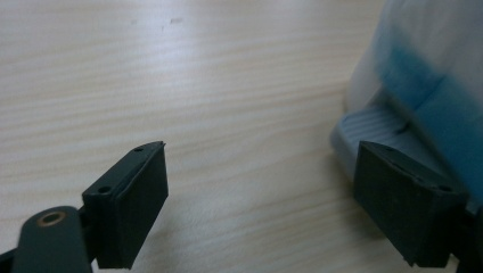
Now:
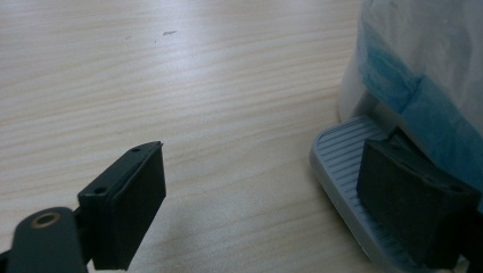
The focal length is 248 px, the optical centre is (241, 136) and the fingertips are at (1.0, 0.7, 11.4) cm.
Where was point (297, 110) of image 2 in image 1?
[307, 104]
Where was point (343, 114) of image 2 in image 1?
[353, 109]
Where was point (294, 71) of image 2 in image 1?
[301, 66]
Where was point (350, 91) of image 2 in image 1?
[362, 88]
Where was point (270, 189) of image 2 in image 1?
[284, 179]
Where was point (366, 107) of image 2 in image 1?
[379, 103]
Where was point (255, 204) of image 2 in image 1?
[269, 193]
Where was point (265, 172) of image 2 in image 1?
[280, 162]
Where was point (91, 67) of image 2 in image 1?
[96, 50]
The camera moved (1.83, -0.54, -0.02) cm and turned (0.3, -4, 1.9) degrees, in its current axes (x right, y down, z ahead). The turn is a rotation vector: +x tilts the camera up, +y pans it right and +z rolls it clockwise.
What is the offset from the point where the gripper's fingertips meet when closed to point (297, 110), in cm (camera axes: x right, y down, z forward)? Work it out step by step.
Same point in image 1: (307, 104)
Lens distortion: small
Without the rotation = (307, 104) rotated by (-0.3, 4, -1.9) degrees = (325, 102)
Parallax in x = 325 - 297 = 28 px
Pixels from centre = 325 - 241 = 84 px
Depth = (focal length * move right - pixels from centre * move ahead) / parallax = (248 * 1.83 - 84 * (-0.02)) / 28 = (453.84 - (-1.68)) / 28 = 455.52 / 28 = 16.3 cm
Right of the camera = (x - centre x) * depth / focal length = (297 - 241) * 16.3 / 248 = 3.7 cm
Down from the camera = (y - centre y) * depth / focal length = (110 - 136) * 16.3 / 248 = -1.7 cm
From the fingertips = (right, down, depth) - fingertips = (3.7, -1.7, 16.3) - (1.0, 0.7, 11.4) = (2.7, -2.4, 4.9) cm
Between the fingers? no
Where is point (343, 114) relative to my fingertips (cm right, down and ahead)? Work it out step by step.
Same point in image 1: (353, 109)
Lens distortion: small
Without the rotation = (353, 109) rotated by (-0.3, 4, -1.9) degrees = (373, 105)
Parallax in x = 373 - 343 = 30 px
Pixels from centre = 373 - 241 = 132 px
Depth = (focal length * move right - pixels from centre * move ahead) / parallax = (248 * 1.83 - 132 * (-0.02)) / 30 = (453.84 - (-2.64)) / 30 = 456.48 / 30 = 15.2 cm
Right of the camera = (x - centre x) * depth / focal length = (343 - 241) * 15.2 / 248 = 6.3 cm
Down from the camera = (y - centre y) * depth / focal length = (114 - 136) * 15.2 / 248 = -1.3 cm
From the fingertips = (right, down, depth) - fingertips = (6.3, -1.3, 15.2) - (1.0, 0.7, 11.4) = (5.3, -2.0, 3.8) cm
Between the fingers? no
